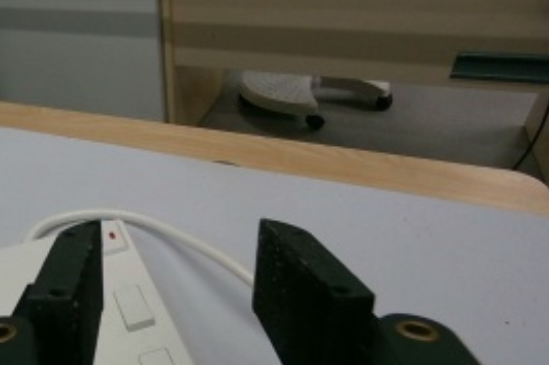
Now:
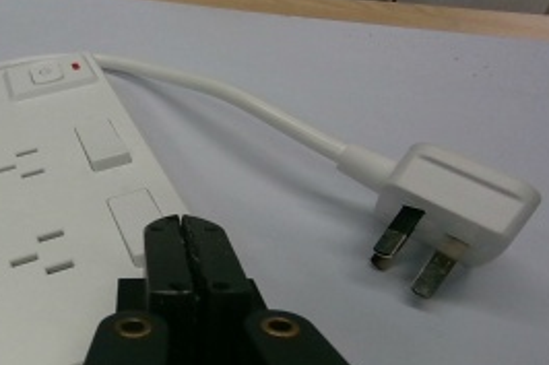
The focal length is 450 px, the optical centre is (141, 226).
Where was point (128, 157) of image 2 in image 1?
[153, 321]
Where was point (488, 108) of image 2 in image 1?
[425, 266]
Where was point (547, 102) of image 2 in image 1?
[471, 261]
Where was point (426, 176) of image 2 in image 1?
hidden
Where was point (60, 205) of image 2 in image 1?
[106, 359]
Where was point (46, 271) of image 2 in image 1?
out of view
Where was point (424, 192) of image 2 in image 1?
hidden
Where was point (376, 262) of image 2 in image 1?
out of view
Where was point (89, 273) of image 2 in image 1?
out of view
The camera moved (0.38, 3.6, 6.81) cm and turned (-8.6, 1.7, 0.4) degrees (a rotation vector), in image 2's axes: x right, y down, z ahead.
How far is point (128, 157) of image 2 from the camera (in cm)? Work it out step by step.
Same point in image 1: (153, 321)
Lens distortion: small
With the camera's turn undone = (153, 321) rotated by (8.6, -1.7, -0.4) degrees = (140, 252)
Shift in y = 252 − 157 = 95 px
Pixels from centre = 252 − 226 = 26 px
Depth = (focal length × move down − pixels from centre × move ahead) / shift = (450 × 3.6 − 26 × 6.81) / 95 = (1620 − 177.06) / 95 = 1442.94 / 95 = 15.2 cm
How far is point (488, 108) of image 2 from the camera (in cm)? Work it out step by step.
Same point in image 1: (425, 266)
Lens distortion: small
With the camera's turn undone = (425, 266) rotated by (8.6, -1.7, -0.4) degrees = (406, 196)
Shift in y = 196 − 108 = 88 px
Pixels from centre = 196 − 226 = -30 px
Depth = (focal length × move down − pixels from centre × move ahead) / shift = (450 × 3.6 − (-30) × 6.81) / 88 = (1620 − (-204.3)) / 88 = 1824.3 / 88 = 20.7 cm
